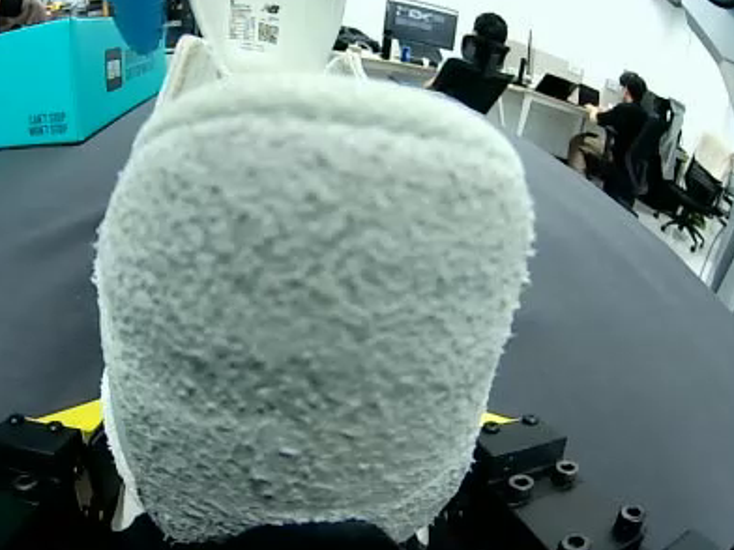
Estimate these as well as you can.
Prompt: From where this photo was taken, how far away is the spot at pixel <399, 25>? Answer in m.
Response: around 2.64 m

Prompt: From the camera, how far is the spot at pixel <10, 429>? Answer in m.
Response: around 0.05 m

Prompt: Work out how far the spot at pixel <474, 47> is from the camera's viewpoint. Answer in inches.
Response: around 68 in

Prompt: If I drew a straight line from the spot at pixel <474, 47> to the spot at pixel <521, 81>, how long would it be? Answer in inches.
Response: around 54 in

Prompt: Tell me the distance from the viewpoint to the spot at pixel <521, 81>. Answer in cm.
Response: around 282 cm

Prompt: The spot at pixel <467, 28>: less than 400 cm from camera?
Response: yes

